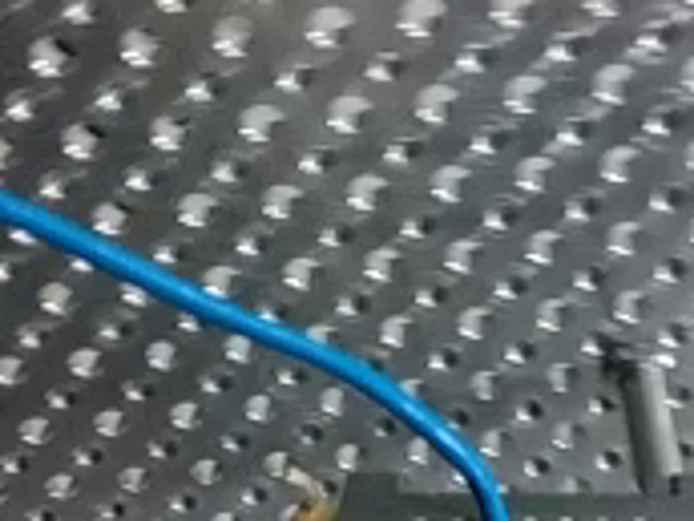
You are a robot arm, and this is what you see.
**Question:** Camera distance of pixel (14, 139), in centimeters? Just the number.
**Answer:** 29.0

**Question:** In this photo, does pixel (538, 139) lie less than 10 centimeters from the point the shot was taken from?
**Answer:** Nope

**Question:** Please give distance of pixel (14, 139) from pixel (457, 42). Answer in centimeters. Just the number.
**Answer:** 10.2

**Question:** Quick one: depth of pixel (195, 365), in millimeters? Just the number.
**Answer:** 320

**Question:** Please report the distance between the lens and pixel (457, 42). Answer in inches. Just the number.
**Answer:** 10.6

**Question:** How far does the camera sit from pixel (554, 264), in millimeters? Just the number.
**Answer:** 295

